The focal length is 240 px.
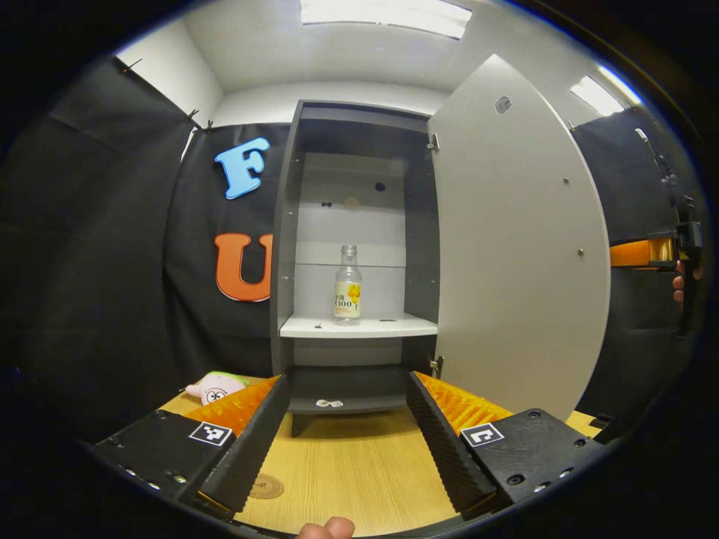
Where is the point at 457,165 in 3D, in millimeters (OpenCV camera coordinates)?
(200, -239, 415)

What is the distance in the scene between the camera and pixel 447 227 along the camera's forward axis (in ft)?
1.55

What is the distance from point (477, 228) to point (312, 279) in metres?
0.49

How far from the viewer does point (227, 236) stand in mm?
841

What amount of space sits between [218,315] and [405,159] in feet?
3.15

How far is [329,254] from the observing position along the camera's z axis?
28.14 inches

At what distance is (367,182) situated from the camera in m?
0.76

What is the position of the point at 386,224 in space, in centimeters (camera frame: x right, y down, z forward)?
(8.6, -16.6, 75.7)

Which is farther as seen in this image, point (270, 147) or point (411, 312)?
point (270, 147)

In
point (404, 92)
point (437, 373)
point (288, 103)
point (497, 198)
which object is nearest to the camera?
point (497, 198)

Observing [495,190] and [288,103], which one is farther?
[288,103]

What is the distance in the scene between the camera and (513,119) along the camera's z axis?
0.24m

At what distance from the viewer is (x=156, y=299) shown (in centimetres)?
68.5

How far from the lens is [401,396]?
1.590 ft

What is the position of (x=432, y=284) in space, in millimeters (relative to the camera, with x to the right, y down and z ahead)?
(172, 39, 545)

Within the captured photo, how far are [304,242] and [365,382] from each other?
48.9 cm

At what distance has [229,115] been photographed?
0.93 m

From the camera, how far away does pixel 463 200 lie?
0.41 metres

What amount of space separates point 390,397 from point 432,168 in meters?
0.63

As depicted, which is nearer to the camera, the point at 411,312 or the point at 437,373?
the point at 437,373

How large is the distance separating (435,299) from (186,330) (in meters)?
0.94

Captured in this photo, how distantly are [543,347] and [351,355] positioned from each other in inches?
22.70

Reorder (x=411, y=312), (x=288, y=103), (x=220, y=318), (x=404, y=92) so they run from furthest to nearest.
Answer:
(x=404, y=92), (x=288, y=103), (x=220, y=318), (x=411, y=312)
